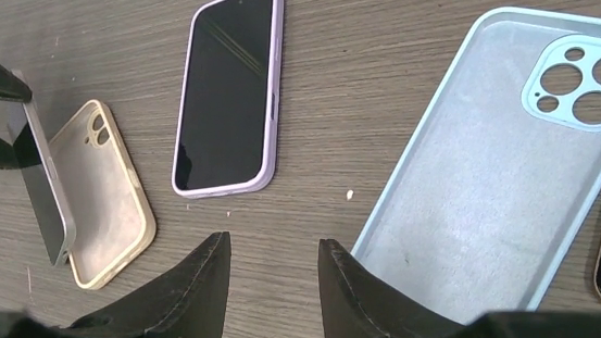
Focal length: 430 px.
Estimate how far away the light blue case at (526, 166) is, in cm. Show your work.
True size: about 8.2 cm
Opposite edges: (426, 111), (592, 202)
Size in the image = sqrt((592 - 426)^2 + (202 - 111)^2) = 189 px
Distance = focal length * true size / size in the image = 430 * 8.2 / 189 = 18.7 cm
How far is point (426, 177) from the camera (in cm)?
21.3
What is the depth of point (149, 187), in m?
0.31
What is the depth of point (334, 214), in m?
0.24
